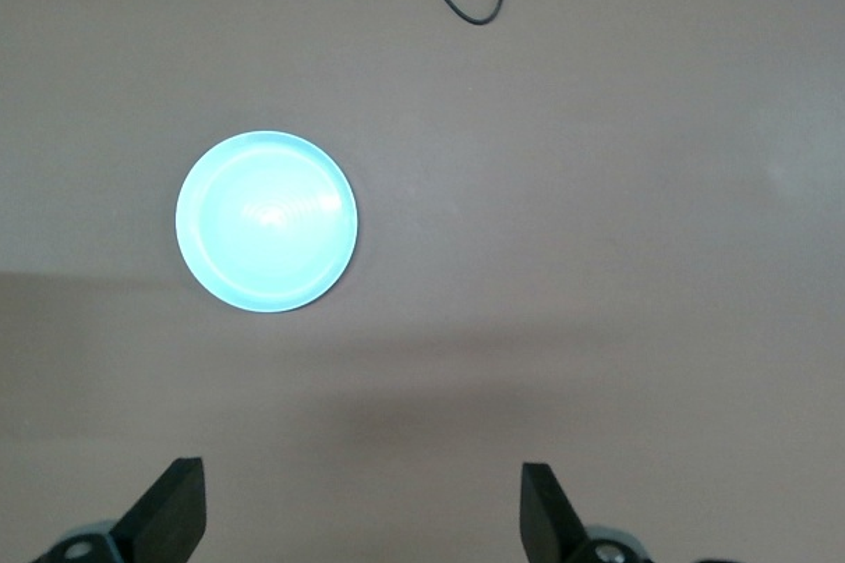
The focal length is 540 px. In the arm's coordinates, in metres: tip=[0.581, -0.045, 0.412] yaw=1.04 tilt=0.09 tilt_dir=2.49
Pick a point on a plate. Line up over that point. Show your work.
Plate: at (265, 204)
Where the gripper would land: (386, 325)
Error right in the picture ~ -0.123 m
Error up in the picture ~ 0.131 m
Picture right, in the arm's axes = (cos(yaw), sin(yaw)) = (cos(1.04), sin(1.04)) = (0.506, 0.862)
Picture up, in the arm's axes = (-sin(yaw), cos(yaw)) = (-0.862, 0.506)
Move = error right * picture right + error up * picture up = -0.123 * (0.506, 0.862) + 0.131 * (-0.862, 0.506) = (-0.175, -0.040) m
Goal = tip + move = (0.581, -0.045) + (-0.175, -0.040) = (0.406, -0.085) m
Distance to move = sqrt((-0.175)**2 + (-0.040)**2) = 0.180 m
Lined up before moving (within 0.02 m)? 0.180 >= 0.02, so no
